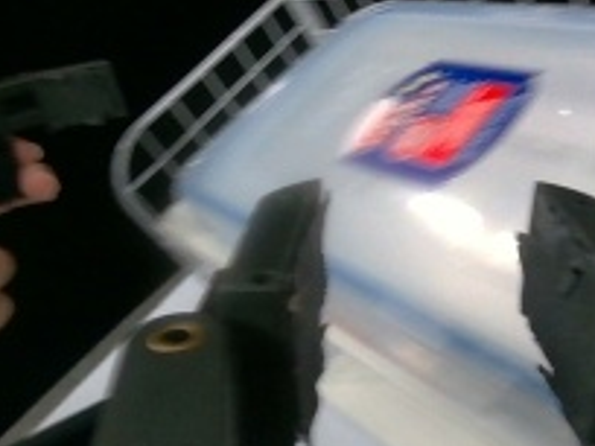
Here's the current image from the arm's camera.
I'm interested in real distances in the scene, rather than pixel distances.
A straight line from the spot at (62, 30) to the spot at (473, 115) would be 80.6 cm long.
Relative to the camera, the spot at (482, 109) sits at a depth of 26.7 cm.
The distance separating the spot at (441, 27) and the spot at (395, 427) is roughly 26.0 cm.
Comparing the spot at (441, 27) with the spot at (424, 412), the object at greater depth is the spot at (424, 412).
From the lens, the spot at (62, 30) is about 92.6 cm away.
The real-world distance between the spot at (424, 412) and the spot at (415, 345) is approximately 22.0 cm.
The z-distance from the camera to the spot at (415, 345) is 21.5 cm.
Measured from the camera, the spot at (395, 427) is 41.8 cm away.
